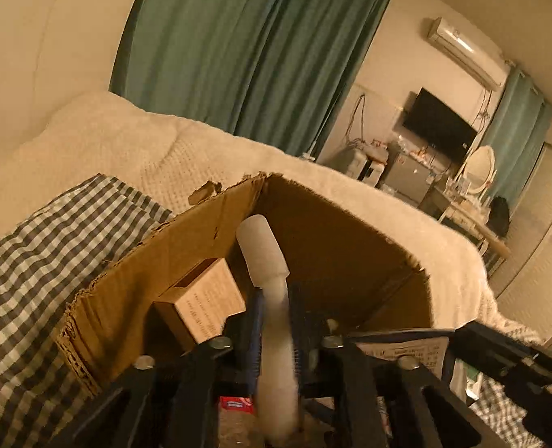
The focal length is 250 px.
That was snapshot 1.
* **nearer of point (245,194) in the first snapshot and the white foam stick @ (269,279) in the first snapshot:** the white foam stick @ (269,279) in the first snapshot
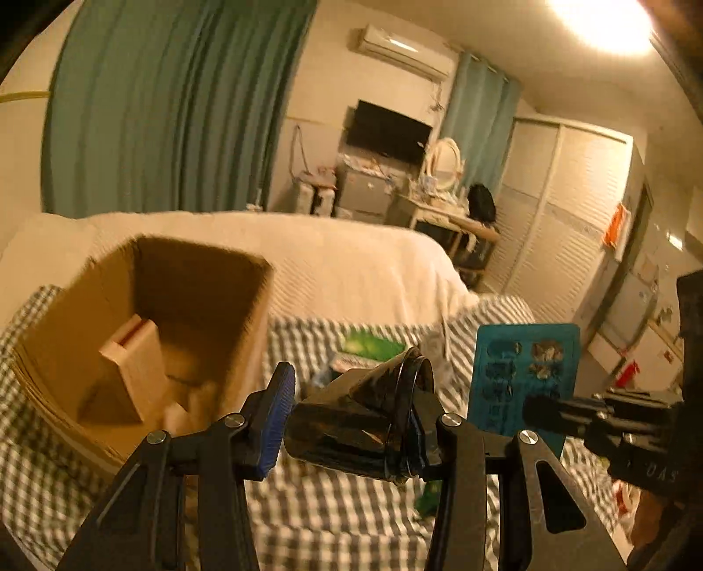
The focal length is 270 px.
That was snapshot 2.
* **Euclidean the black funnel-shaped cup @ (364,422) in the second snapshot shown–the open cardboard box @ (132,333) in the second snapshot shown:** 10.3 inches
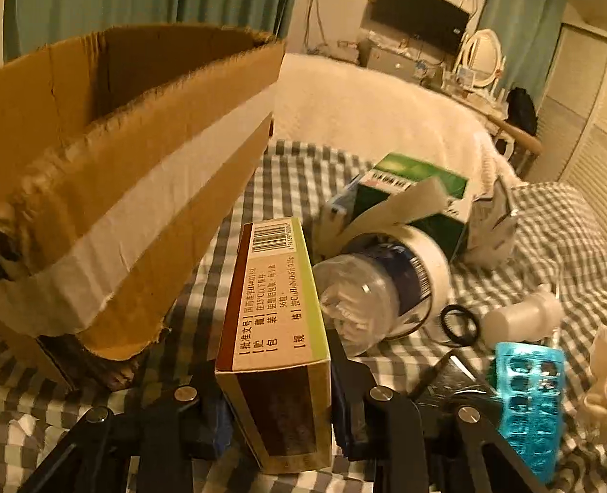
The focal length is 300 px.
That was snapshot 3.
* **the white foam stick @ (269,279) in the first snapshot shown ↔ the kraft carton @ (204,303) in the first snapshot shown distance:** 4.0 inches
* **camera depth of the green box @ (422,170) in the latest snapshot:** 9.5 inches
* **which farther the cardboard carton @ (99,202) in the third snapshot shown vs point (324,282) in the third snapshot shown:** point (324,282) in the third snapshot shown
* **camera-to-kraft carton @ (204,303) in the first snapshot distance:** 7.5 inches
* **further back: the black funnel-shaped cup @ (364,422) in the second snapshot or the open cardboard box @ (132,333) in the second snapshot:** the open cardboard box
